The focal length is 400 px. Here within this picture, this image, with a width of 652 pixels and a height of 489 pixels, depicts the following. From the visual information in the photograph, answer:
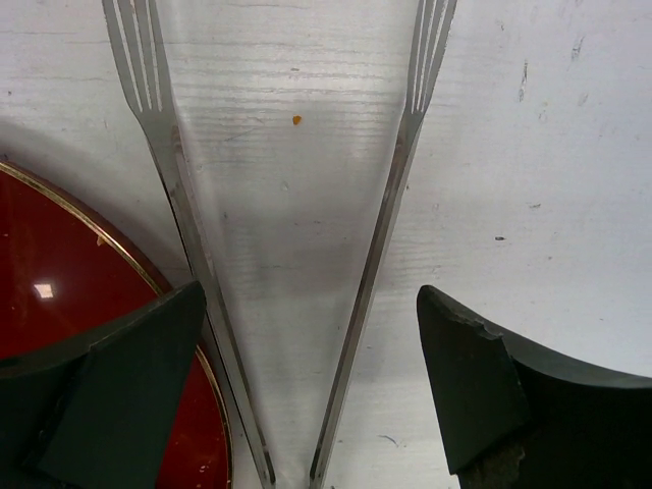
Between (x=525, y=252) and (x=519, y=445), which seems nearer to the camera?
(x=519, y=445)

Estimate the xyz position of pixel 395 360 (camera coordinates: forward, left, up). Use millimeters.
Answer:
(204, -36, -56)

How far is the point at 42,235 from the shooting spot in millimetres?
172

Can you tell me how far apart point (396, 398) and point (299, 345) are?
2.39 inches

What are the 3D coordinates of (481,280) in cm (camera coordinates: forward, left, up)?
(19.3, -7.5, -1.5)

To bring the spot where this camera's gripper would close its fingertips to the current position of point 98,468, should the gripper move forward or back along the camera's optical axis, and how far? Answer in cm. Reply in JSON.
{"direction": "back", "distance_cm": 6.5}

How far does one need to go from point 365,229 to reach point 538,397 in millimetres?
123

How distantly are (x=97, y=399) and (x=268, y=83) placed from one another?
0.131 metres

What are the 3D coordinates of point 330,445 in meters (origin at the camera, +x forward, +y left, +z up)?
(0.217, -0.002, -0.107)

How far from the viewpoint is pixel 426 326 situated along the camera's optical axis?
5.48 inches

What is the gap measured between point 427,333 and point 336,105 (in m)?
0.099

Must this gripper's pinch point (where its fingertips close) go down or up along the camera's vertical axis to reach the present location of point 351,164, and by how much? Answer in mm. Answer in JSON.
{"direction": "up", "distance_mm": 54}

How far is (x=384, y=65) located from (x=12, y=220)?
0.171 m

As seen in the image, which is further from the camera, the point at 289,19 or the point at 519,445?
the point at 289,19

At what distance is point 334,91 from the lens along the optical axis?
0.166 meters

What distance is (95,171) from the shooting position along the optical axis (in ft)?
0.557

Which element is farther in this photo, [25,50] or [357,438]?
[357,438]

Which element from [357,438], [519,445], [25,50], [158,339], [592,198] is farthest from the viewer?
[357,438]

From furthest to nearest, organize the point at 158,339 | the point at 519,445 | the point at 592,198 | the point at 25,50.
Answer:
the point at 592,198, the point at 25,50, the point at 158,339, the point at 519,445

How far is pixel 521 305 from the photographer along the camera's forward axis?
19.8cm

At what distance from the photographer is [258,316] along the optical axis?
193mm

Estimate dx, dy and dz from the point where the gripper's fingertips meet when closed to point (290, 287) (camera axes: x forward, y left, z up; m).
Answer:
(0.040, 0.010, -0.001)

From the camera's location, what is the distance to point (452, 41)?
162mm

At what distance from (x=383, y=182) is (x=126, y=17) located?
122 mm

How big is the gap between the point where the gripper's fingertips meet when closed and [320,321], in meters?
0.049

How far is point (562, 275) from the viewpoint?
195mm

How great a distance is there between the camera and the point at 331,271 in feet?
0.618
